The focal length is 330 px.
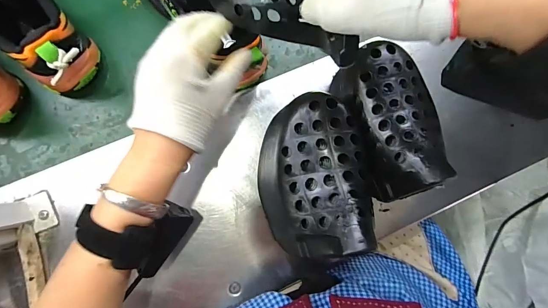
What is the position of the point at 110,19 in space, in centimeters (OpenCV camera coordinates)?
(-21.0, -17.2, 41.9)

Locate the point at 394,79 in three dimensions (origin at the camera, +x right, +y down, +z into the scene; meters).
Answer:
(0.109, -0.067, 0.300)

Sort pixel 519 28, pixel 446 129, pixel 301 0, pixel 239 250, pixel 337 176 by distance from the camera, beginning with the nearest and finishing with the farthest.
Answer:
1. pixel 519 28
2. pixel 301 0
3. pixel 337 176
4. pixel 239 250
5. pixel 446 129

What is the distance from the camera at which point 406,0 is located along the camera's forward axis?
0.592ft

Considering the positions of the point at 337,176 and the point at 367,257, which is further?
the point at 367,257

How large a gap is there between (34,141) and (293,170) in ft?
1.075

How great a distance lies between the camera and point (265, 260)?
0.394 metres

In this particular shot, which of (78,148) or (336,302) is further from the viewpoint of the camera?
(78,148)

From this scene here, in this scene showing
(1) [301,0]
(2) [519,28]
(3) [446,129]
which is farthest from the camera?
(3) [446,129]

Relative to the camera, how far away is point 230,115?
0.404 metres

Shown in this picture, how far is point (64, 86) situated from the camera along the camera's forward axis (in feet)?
1.216

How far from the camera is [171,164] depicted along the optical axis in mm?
263

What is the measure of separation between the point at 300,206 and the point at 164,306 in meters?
0.215

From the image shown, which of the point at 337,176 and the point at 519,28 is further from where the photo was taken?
the point at 337,176

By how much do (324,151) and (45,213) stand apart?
315 mm

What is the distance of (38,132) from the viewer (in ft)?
1.310

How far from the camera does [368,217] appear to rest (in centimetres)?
26.9

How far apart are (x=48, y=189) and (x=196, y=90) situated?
239mm

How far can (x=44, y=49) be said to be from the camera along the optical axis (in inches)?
11.77

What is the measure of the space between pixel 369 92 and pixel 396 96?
0.024 m

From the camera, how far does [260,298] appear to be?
1.118 feet

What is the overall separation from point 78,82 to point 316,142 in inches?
11.11

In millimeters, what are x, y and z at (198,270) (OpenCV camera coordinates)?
(-89, 138, 384)
